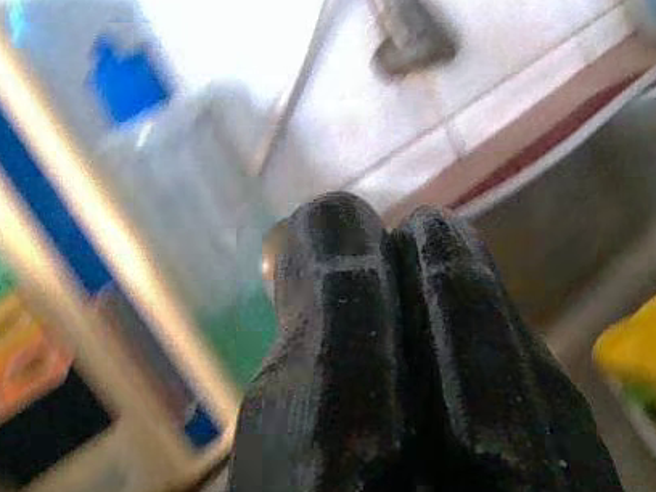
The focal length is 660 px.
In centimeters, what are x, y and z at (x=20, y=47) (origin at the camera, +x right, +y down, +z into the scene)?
(-11.8, -7.6, 24.6)

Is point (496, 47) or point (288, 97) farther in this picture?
point (496, 47)

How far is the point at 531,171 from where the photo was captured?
49.5 centimetres

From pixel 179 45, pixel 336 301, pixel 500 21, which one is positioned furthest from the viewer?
pixel 500 21

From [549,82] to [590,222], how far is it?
0.162 metres

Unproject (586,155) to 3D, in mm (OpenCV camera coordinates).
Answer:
(209, -74, 516)

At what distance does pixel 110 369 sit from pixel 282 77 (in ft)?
0.920

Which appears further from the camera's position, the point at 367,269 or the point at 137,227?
the point at 137,227

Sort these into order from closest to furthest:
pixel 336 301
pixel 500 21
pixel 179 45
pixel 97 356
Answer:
pixel 336 301
pixel 97 356
pixel 179 45
pixel 500 21

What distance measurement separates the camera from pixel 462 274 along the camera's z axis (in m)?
0.075

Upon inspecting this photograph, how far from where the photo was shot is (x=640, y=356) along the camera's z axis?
43.1 centimetres

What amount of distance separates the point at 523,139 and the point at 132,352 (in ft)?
1.273

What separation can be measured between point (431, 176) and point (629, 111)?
17.3 cm

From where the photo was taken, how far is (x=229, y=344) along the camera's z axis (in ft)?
0.997

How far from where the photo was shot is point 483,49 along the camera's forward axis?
0.572 meters

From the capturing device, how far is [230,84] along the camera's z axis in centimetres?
47.0

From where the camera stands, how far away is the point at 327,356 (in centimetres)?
6.3

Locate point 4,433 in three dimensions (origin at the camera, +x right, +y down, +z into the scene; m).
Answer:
(-0.126, 0.073, 0.260)

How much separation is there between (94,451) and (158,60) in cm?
17.0

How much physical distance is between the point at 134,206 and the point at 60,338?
0.060 m

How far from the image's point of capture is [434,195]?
528mm

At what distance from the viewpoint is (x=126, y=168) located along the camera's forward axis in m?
0.270
